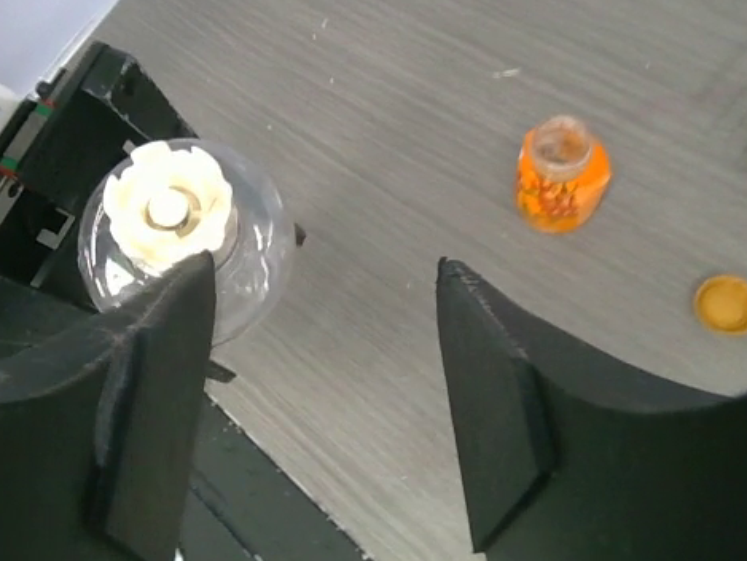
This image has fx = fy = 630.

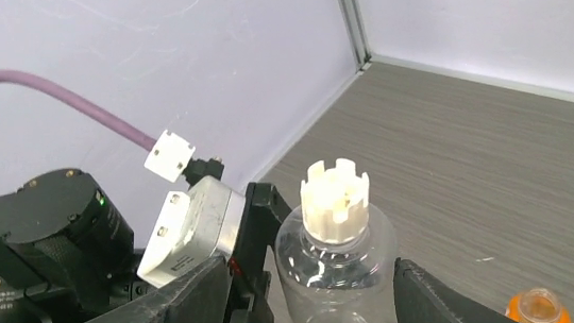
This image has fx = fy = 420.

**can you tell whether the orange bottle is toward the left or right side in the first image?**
right

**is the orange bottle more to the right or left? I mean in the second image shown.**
right

